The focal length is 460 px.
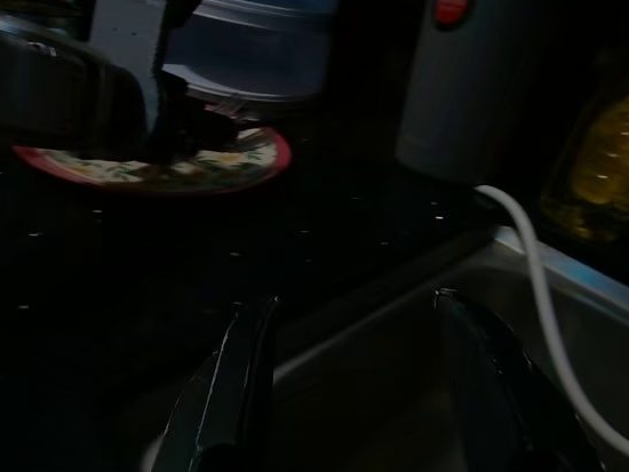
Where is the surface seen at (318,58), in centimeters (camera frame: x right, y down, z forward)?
(0.5, -22.1, 57.5)

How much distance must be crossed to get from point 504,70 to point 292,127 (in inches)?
8.84

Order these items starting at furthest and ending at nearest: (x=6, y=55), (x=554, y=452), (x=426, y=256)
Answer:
(x=426, y=256) > (x=6, y=55) > (x=554, y=452)

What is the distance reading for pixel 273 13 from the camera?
0.504m

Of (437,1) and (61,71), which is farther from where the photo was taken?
(437,1)

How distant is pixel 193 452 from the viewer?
6.6 cm

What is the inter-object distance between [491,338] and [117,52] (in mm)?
267

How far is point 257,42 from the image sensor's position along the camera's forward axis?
52.4cm

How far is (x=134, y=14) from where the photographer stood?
10.37 inches

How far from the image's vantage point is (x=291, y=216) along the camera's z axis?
352mm

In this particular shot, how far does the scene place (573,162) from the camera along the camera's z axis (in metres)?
0.425

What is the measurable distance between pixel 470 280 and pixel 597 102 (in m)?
0.194

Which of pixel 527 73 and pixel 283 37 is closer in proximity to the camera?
pixel 527 73

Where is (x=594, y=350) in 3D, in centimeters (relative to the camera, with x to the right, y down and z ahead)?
(23.8, 9.7, 38.7)

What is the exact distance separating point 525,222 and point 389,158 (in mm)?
152

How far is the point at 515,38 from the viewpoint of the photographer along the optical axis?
38.3 centimetres

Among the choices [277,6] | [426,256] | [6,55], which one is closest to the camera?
[6,55]

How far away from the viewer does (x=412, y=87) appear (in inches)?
17.74

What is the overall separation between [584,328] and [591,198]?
118 mm

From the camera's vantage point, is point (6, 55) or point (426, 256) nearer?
point (6, 55)

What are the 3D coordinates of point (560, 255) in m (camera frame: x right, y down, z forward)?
(0.221, 0.017, 0.410)

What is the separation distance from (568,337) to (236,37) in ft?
1.503

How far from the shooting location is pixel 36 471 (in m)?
0.161
